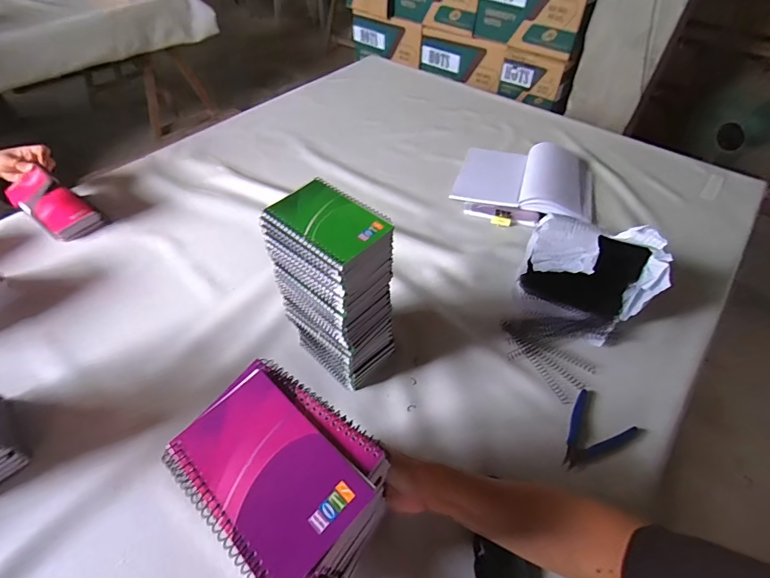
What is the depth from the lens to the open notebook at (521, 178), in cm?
93.5
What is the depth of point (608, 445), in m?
0.556
